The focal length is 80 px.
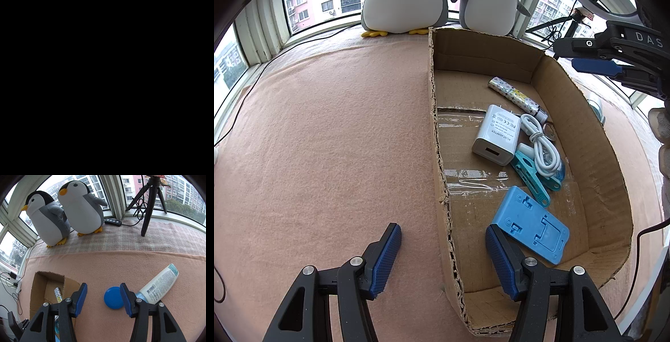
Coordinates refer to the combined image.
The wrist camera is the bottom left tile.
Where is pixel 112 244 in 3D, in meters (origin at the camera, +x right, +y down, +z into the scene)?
(0.028, -0.059, 0.230)

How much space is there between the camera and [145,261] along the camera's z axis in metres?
0.178

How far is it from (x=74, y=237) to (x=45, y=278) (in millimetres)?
198

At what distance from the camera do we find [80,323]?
15.6 cm

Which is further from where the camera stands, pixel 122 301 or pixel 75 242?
pixel 75 242

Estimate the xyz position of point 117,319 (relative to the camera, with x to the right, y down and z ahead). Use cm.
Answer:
(3.1, 12.1, 14.2)

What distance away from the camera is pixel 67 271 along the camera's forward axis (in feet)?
0.772

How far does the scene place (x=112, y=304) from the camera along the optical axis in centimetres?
14.9

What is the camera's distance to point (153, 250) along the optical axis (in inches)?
7.25

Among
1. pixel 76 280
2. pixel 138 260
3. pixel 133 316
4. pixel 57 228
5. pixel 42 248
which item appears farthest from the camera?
pixel 42 248

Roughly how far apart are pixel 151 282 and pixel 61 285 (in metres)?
0.238

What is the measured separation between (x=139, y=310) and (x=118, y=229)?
0.247 meters

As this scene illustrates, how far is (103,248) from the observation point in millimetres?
235

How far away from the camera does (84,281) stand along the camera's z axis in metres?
0.203

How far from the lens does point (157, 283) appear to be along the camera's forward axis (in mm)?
127

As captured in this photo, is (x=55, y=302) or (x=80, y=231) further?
(x=80, y=231)

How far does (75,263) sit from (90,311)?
5.74 inches
